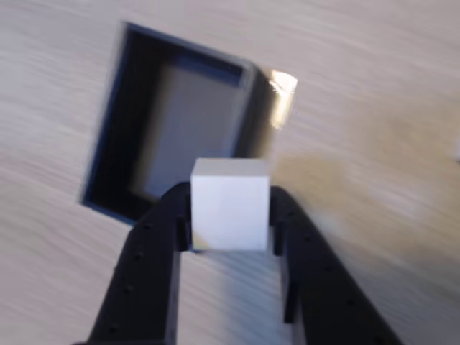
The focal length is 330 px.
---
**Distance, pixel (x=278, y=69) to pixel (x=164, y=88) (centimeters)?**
5.9 centimetres

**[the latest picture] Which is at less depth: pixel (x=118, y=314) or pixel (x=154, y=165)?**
pixel (x=118, y=314)

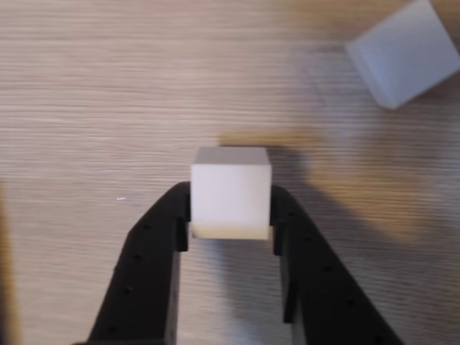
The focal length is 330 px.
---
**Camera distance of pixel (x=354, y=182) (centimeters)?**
13.5 centimetres

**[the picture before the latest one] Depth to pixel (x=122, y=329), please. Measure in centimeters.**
6.2 centimetres

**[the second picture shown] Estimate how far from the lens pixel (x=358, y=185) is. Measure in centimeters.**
13.5 centimetres

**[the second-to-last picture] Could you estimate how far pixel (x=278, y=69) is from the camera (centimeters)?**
16.0 centimetres

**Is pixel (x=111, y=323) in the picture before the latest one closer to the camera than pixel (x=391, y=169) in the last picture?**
yes

